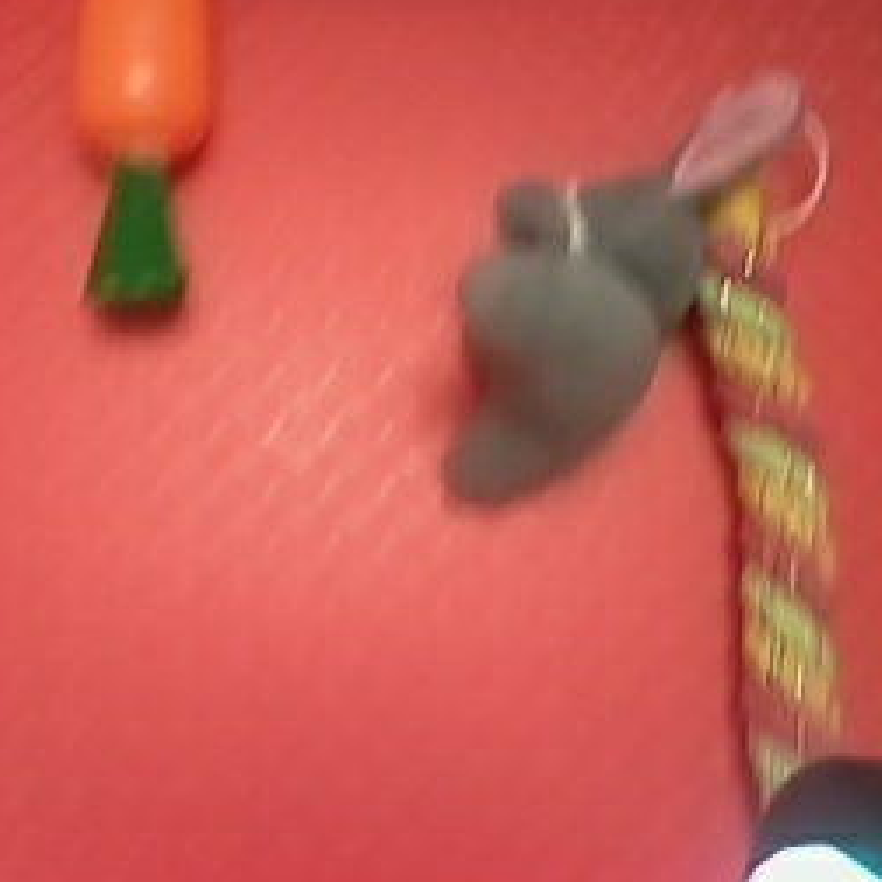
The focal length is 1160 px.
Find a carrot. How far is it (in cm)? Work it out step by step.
Pixel: (141, 36)
Edges: (82, 28), (208, 28)
Apparent size = 208 - 82 = 126 px
True size ≈ 2.8 cm
Depth = focal length * true size / apparent size = 1160 * 2.8 / 126 = 25.8 cm
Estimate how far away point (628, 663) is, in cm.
24.1
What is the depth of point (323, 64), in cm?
26.1
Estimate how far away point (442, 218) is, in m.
0.26
